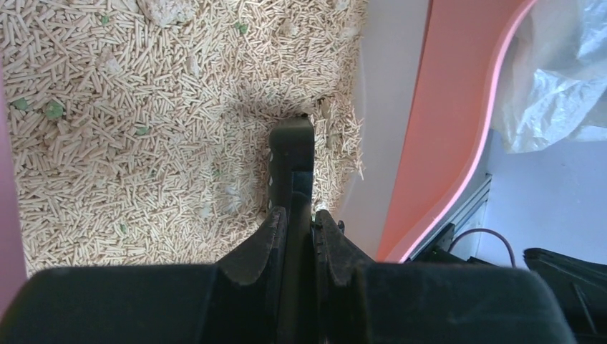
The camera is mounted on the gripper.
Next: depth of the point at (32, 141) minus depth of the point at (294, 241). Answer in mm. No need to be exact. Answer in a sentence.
The distance from the camera to the point at (32, 141) exceeds that to the point at (294, 241) by 33 mm.
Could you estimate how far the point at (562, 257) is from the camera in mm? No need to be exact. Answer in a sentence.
From the viewpoint of this photo, the point at (562, 257) is 244 mm away.
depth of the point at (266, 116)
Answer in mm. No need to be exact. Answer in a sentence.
The camera is separated from the point at (266, 116) by 234 mm.
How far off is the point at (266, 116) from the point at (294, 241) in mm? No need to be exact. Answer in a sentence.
A straight line from the point at (294, 241) to the point at (266, 116) would be 138 mm long.
